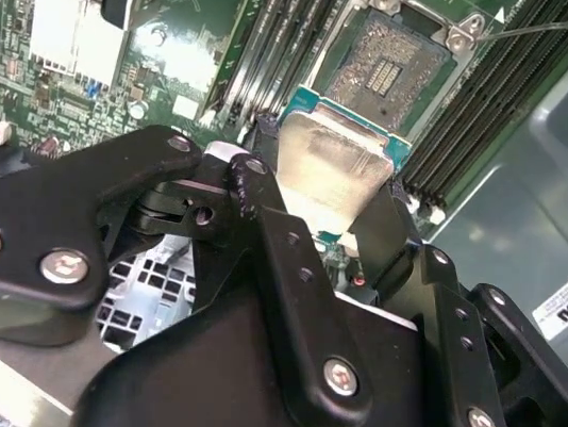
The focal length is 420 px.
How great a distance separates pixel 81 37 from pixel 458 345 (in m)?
0.229

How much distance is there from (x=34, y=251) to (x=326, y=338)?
0.045 metres

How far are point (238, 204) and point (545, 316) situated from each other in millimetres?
168

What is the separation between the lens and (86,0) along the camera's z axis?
0.210m

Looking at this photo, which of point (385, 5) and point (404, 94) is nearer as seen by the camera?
point (385, 5)

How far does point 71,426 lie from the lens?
5.4 centimetres

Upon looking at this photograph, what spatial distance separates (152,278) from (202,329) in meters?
0.272

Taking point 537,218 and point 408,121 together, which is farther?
point 408,121

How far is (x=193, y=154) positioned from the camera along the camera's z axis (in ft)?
0.343

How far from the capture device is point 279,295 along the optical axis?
2.85 inches

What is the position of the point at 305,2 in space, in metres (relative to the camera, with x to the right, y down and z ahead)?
(0.011, -0.108, 0.211)

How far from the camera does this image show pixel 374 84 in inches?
9.20

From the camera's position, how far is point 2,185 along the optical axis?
0.225ft

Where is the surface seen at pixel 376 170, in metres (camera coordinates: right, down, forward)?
(0.032, -0.015, 0.145)

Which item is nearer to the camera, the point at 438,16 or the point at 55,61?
the point at 438,16

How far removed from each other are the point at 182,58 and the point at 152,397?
21.2 cm

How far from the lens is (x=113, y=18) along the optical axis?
159mm

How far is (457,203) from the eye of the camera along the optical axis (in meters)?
0.279

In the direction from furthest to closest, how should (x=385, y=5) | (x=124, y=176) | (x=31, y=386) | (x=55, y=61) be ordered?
(x=55, y=61), (x=385, y=5), (x=124, y=176), (x=31, y=386)

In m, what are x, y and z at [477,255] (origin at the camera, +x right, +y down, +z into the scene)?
(0.115, 0.025, 0.248)

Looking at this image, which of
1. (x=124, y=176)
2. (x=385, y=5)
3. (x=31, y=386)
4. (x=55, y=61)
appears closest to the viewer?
(x=31, y=386)

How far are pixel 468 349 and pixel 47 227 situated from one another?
3.10 inches

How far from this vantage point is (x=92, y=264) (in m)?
0.064
